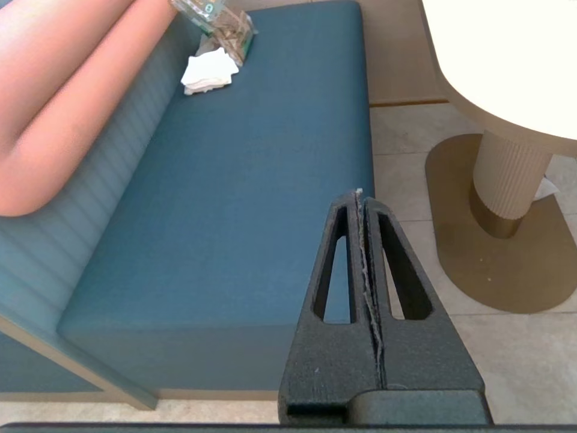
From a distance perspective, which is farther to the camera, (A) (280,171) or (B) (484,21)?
(A) (280,171)

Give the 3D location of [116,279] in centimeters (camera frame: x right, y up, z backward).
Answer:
(-29.1, -10.8, -68.9)

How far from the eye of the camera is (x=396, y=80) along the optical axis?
1.528 meters

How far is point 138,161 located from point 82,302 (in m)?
0.356

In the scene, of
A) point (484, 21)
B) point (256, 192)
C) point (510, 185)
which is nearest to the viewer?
point (484, 21)

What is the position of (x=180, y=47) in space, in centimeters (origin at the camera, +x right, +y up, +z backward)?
(-29.9, 47.3, -112.1)

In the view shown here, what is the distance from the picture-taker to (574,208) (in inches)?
43.61

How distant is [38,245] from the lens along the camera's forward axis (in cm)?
64.9

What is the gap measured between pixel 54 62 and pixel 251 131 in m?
0.382

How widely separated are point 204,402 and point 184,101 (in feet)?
2.462

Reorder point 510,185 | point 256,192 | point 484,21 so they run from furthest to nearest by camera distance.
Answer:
point 510,185
point 256,192
point 484,21

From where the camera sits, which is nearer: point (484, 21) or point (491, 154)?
point (484, 21)

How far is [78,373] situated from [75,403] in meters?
0.315

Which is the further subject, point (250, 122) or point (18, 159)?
point (250, 122)

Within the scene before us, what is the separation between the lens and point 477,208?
112.9 cm

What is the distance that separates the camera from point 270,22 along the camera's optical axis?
1.267 m

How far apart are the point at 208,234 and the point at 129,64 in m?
0.403

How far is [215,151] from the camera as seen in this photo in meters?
0.875

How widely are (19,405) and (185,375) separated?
1.800 feet

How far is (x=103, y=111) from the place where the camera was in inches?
29.20

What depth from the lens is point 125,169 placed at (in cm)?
87.0

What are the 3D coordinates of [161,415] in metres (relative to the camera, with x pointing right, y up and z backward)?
(-0.302, -0.478, -0.954)

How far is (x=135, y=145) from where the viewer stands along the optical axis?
35.75 inches
